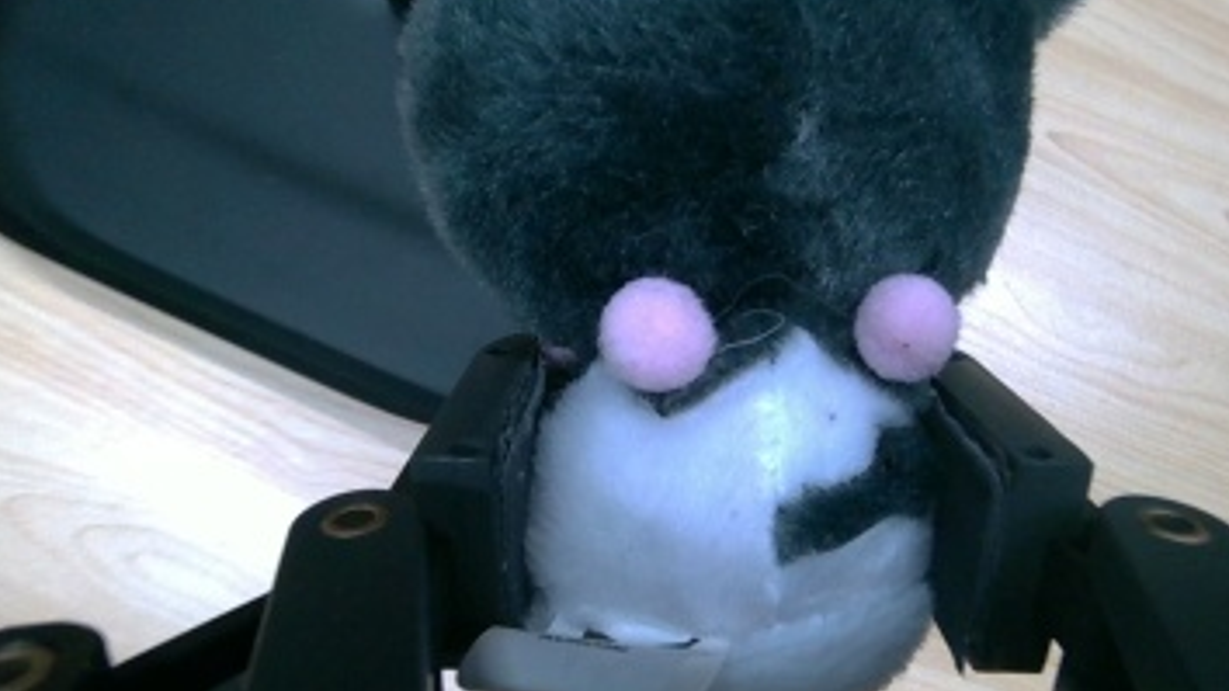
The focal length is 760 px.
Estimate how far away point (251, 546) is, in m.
0.280
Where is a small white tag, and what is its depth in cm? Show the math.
Position in the image: (647, 682)
Endpoints: (460, 667), (709, 682)
Size in the image = √((709 − 460)² + (682 − 667)²) = 249 px
Actual size ≈ 2.5 cm
Distance from the camera = focal length × actual size / size in the image = 760 × 2.5 / 249 = 7.6 cm
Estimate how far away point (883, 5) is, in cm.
7.0
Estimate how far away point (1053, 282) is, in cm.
28.9
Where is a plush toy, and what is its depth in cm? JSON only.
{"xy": [720, 123], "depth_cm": 7.2}
